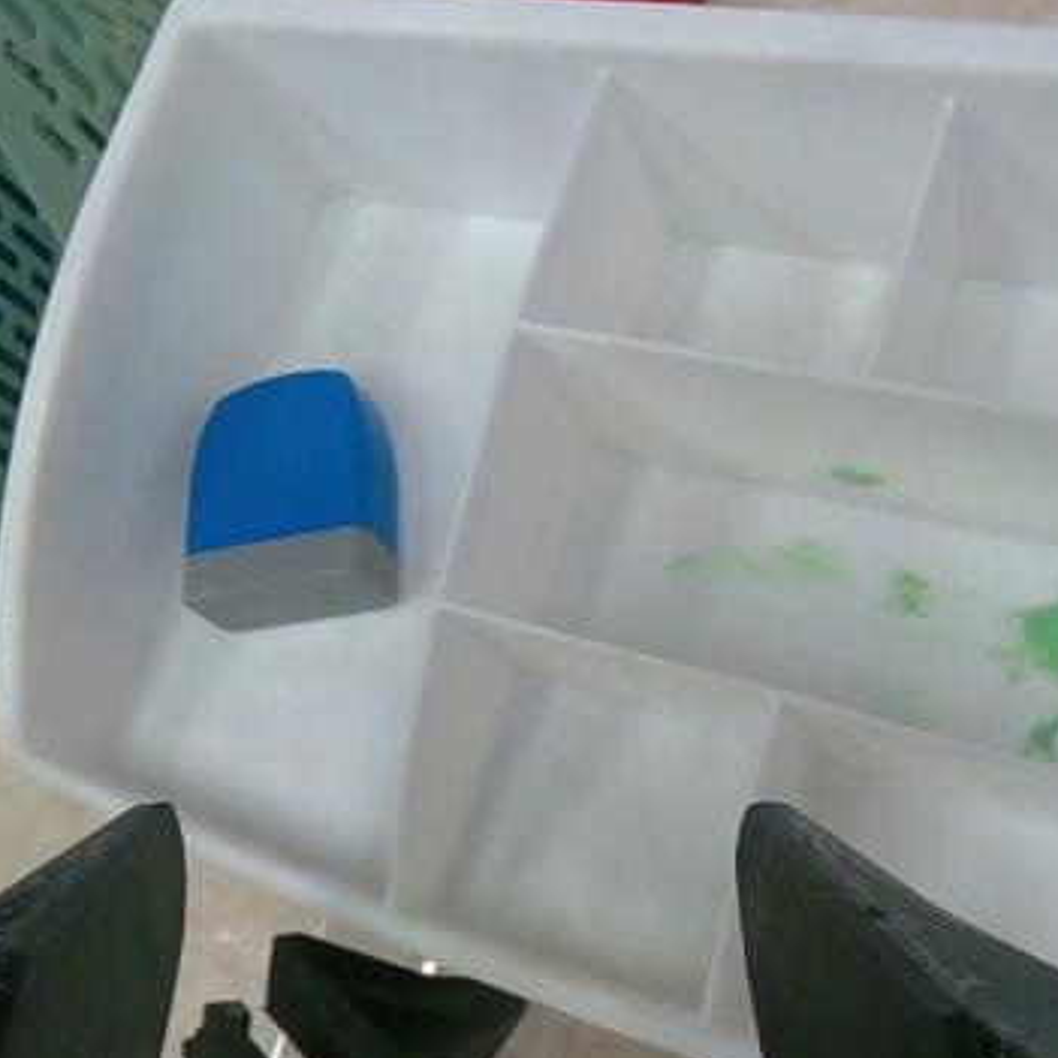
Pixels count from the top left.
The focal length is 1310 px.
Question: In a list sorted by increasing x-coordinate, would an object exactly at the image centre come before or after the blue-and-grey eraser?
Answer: after

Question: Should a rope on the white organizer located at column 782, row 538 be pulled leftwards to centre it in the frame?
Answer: yes

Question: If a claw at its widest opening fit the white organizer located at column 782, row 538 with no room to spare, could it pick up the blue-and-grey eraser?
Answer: yes

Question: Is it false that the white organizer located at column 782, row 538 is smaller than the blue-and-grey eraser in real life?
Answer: yes

